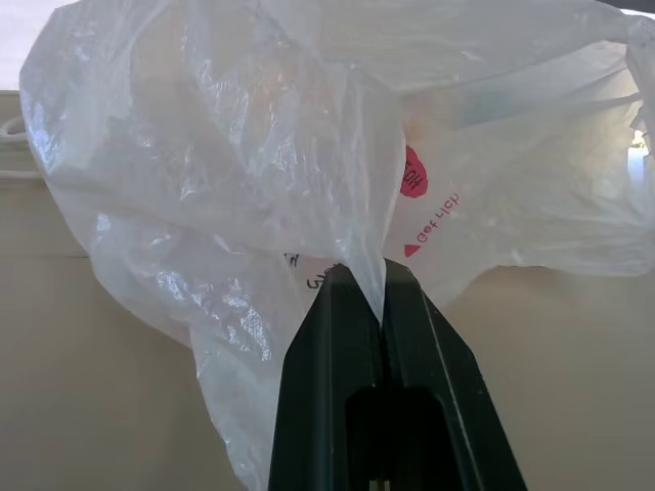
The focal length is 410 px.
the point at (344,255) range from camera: 8 centimeters
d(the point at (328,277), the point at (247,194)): 4 centimeters
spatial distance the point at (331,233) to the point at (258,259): 4 centimeters
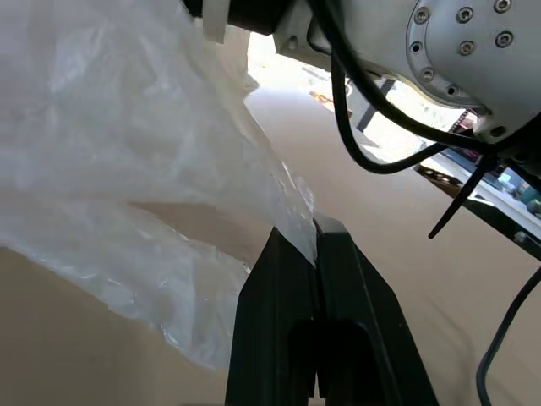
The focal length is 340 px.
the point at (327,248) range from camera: 7 centimeters
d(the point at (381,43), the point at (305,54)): 4 centimeters
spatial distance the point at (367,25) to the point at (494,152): 9 centimeters
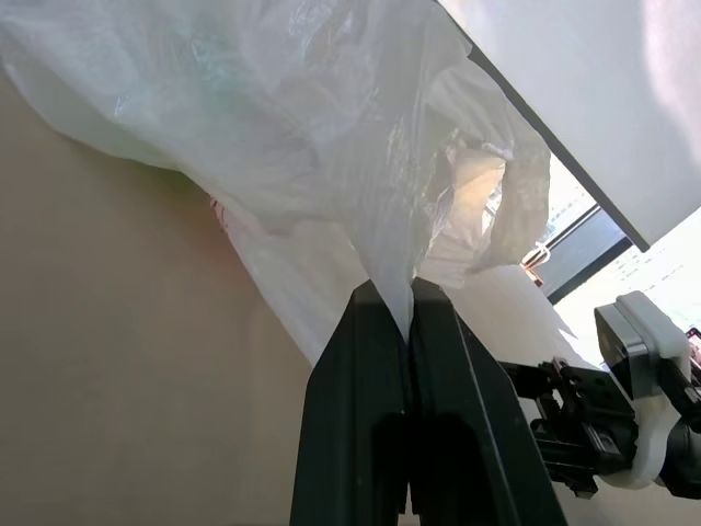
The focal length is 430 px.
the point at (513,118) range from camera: 19 centimeters
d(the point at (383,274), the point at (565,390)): 22 centimeters
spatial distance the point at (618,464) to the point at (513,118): 19 centimeters
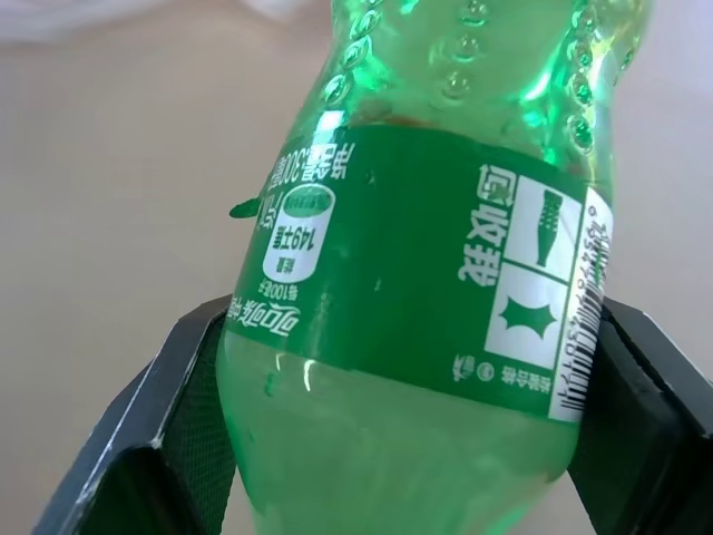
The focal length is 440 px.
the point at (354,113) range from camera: 7 centimeters
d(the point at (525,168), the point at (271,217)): 4 centimeters
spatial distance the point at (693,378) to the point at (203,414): 7 centimeters
